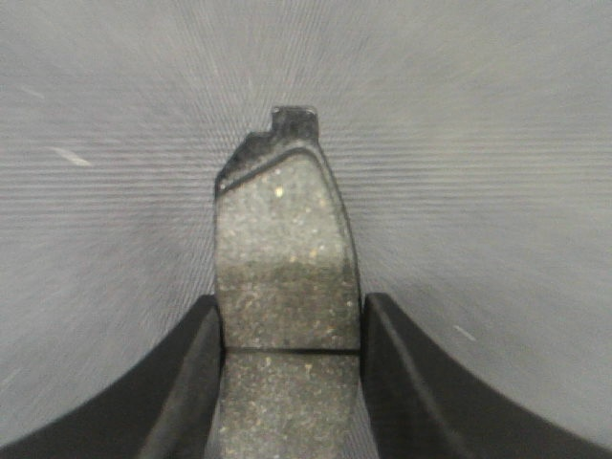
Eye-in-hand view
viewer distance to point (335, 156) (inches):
6.9
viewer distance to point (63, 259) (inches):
6.7
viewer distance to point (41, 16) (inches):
6.6
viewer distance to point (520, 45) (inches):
7.0
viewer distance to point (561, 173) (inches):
7.1
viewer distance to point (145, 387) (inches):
3.0
